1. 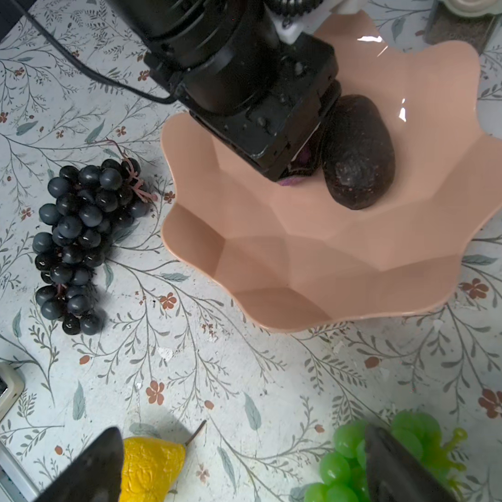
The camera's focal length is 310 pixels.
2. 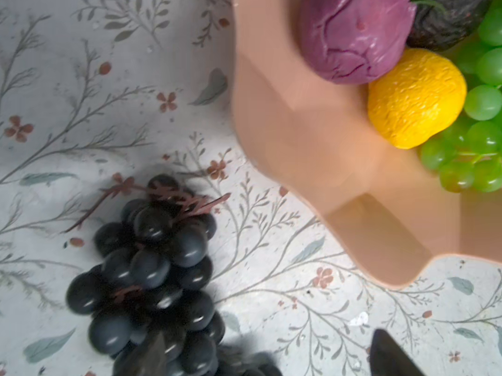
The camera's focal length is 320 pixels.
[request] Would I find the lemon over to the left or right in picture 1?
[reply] Left
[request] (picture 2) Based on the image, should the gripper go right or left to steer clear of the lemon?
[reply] Left
